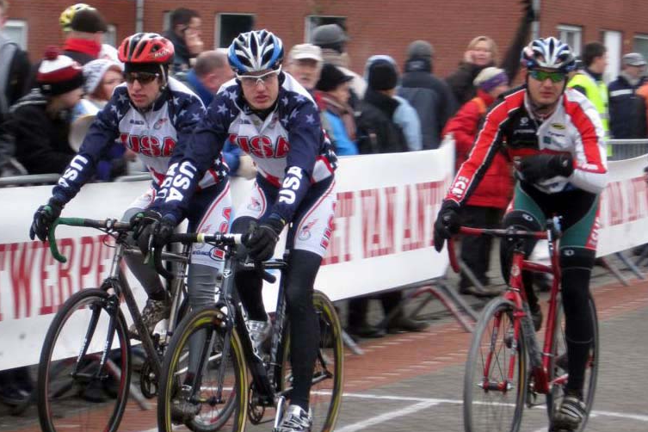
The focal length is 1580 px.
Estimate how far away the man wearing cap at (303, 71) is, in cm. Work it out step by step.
Edges: (311, 43), (311, 94)
Physical size: about 33.7 cm
Apparent size = 94 - 43 = 51 px
Distance = focal length * physical size / apparent size = 1580 * 33.7 / 51 = 1044.0 cm
